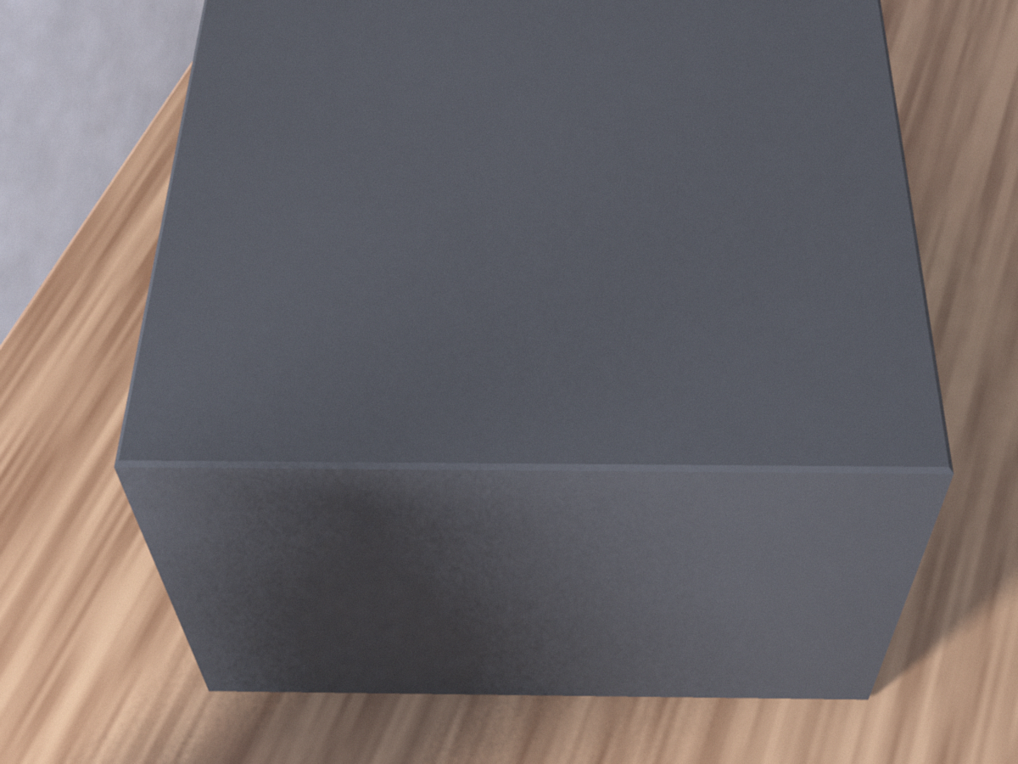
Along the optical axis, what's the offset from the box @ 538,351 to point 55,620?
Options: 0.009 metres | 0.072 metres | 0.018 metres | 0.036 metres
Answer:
0.072 metres
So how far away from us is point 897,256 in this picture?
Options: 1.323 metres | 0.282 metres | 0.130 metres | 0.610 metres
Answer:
0.282 metres
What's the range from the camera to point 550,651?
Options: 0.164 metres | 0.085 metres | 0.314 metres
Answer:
0.314 metres
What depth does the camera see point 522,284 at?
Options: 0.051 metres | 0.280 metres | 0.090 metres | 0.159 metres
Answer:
0.280 metres
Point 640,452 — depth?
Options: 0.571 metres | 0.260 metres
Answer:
0.260 metres
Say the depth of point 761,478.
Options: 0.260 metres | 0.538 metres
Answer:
0.260 metres
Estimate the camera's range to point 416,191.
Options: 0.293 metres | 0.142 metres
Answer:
0.293 metres
